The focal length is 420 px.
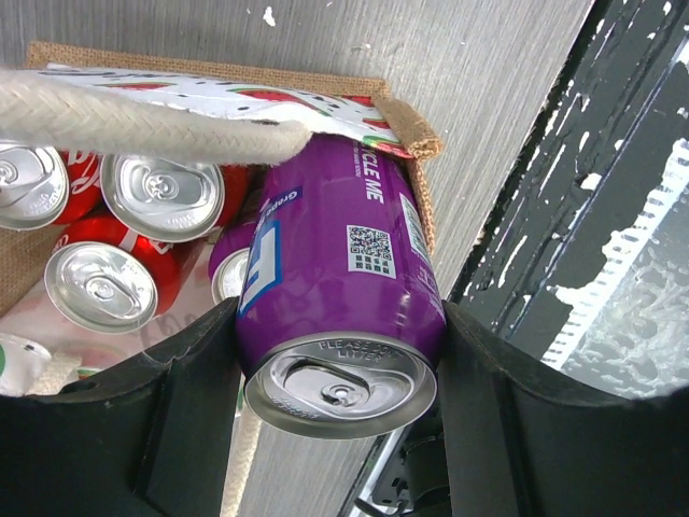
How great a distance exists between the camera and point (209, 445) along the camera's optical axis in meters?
0.104

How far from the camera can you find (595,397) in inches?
2.63

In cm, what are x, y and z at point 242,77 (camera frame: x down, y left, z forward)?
(-11.7, 6.5, 26.8)

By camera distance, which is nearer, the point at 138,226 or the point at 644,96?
the point at 138,226

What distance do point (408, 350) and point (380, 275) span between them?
20mm

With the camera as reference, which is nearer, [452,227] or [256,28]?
[256,28]

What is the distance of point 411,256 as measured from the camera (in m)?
0.122

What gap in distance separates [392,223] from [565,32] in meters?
0.234

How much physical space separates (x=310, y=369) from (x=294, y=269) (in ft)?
0.086

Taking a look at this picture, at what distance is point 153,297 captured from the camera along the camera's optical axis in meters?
0.212

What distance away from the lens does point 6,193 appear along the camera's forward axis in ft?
0.598

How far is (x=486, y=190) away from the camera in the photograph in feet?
1.039

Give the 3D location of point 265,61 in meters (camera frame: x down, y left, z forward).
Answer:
(-0.127, 0.051, 0.268)

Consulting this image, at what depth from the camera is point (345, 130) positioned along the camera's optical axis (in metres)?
0.154

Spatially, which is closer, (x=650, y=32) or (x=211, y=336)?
(x=211, y=336)

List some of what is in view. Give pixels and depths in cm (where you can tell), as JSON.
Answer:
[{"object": "purple beverage can", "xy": [334, 259], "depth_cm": 11.1}, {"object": "canvas bag", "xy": [422, 128]}, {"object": "cream rope handle", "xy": [140, 116]}]

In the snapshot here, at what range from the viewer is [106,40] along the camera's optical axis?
0.844 ft

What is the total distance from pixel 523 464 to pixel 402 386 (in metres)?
0.049
